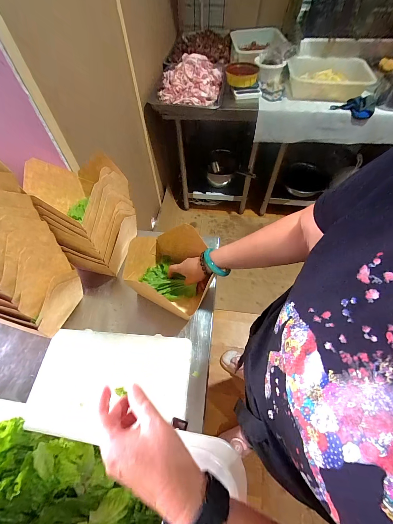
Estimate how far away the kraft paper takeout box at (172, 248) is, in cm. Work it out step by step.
Opposite edges: (185, 224), (186, 320)
Real size ≈ 23.6 cm
Apparent size = √((186 - 185)² + (320 - 224)²) = 96 px
Focal length ≈ 230 px
Depth = focal length · real size / apparent size = 230 · 23.6 / 96 = 56.5 cm
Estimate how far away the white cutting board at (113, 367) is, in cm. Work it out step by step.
Opposite edges: (30, 392), (187, 391)
Real size ≈ 32.8 cm
Apparent size = √((187 - 30)² + (392 - 391)²) = 157 px
Depth = focal length · real size / apparent size = 230 · 32.8 / 157 = 48.1 cm
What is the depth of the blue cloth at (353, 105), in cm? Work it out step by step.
Opposite edges: (330, 109), (376, 104)
Real size ≈ 21.0 cm
Apparent size = √((376 - 330)² + (109 - 104)²) = 46 px
Depth = focal length · real size / apparent size = 230 · 21.0 / 46 = 105.0 cm
